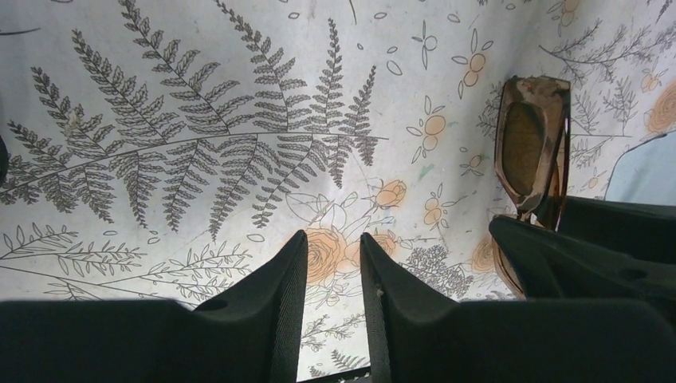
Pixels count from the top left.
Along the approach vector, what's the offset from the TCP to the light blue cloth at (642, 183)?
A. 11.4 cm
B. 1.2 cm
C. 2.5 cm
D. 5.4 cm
A
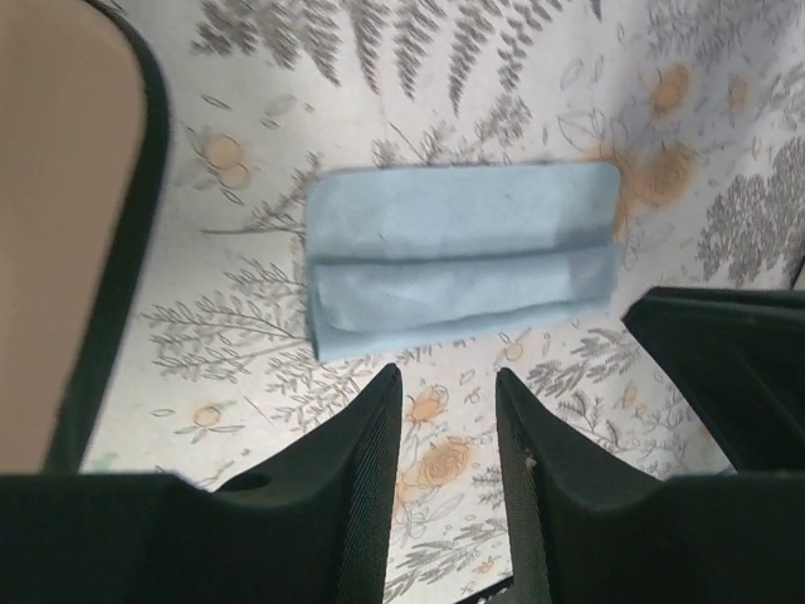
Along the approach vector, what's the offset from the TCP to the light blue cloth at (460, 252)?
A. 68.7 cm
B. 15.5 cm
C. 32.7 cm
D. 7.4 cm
D
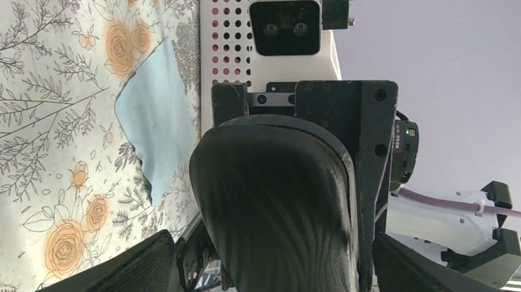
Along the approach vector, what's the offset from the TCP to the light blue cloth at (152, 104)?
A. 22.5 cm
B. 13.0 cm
A
